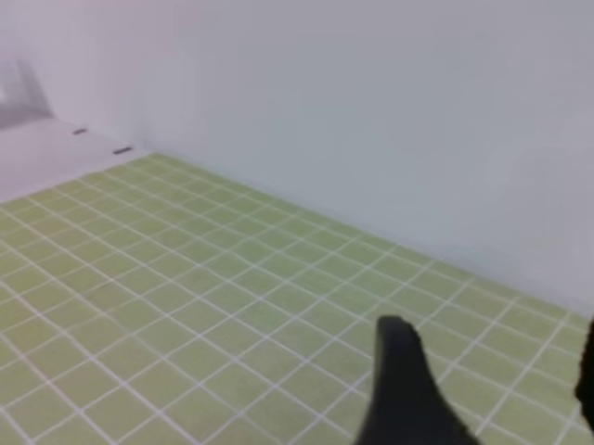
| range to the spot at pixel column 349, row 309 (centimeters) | 54.6 |
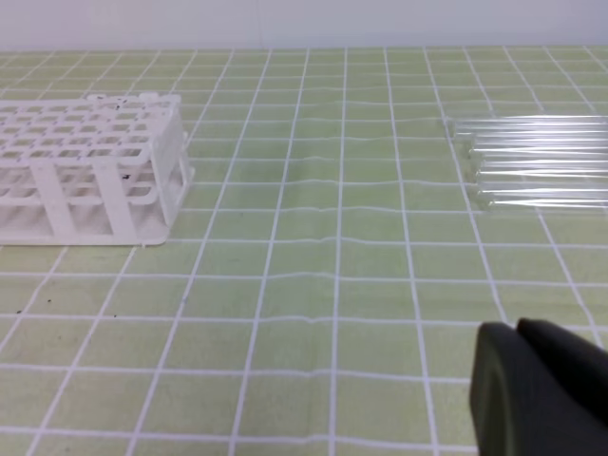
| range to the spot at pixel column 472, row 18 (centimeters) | 72.5 |
